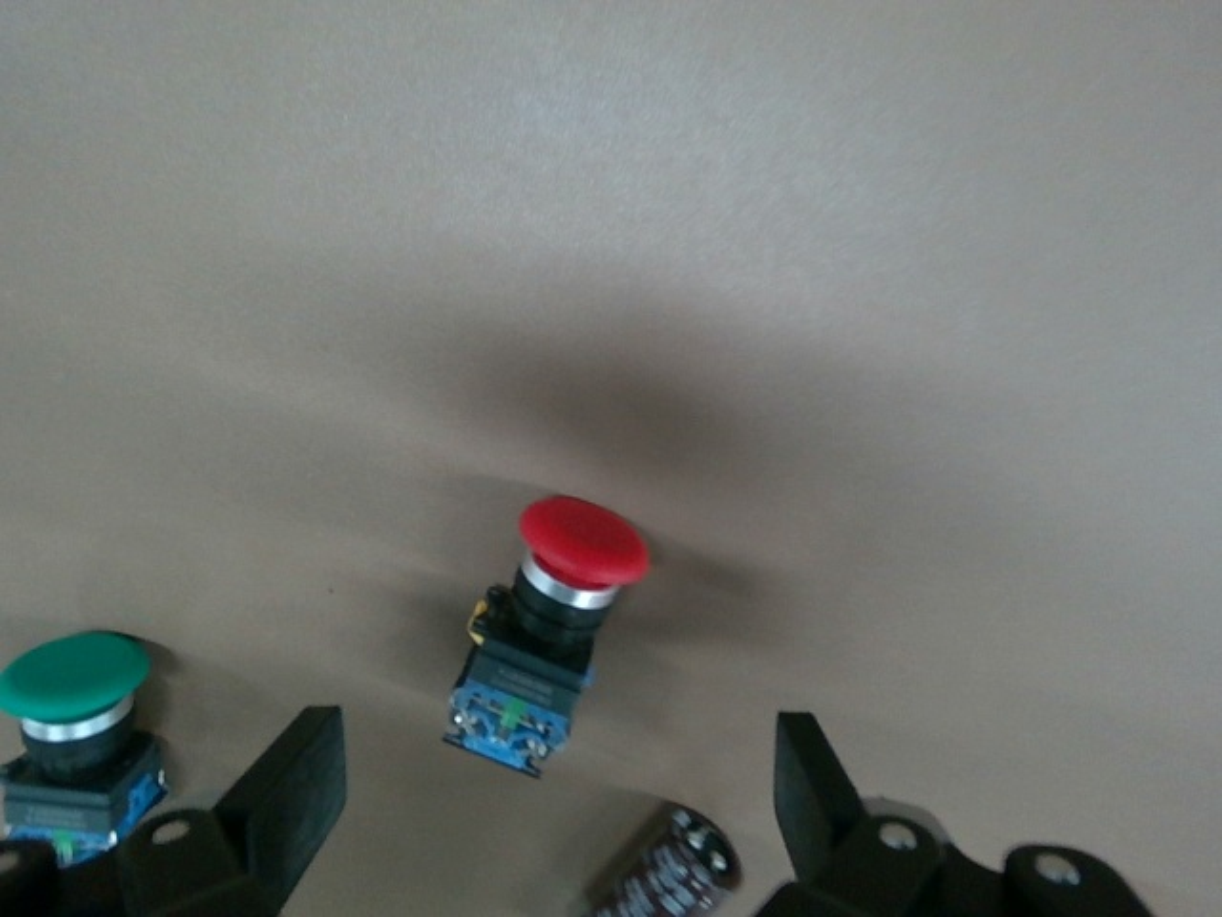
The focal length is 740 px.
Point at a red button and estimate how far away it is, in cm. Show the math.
Location: (587, 545)
Edge pixels: (522, 514), (641, 574)
Size in pixels = sqrt((641 - 522)**2 + (574 - 514)**2) = 133 px
Real size ~ 3.8 cm
Depth = focal length * real size / size in pixels = 740 * 3.8 / 133 = 21.1 cm
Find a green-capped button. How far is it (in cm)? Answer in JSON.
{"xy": [69, 679], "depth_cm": 22.7}
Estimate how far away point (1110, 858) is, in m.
0.255
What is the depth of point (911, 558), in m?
0.229
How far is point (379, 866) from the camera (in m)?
0.270
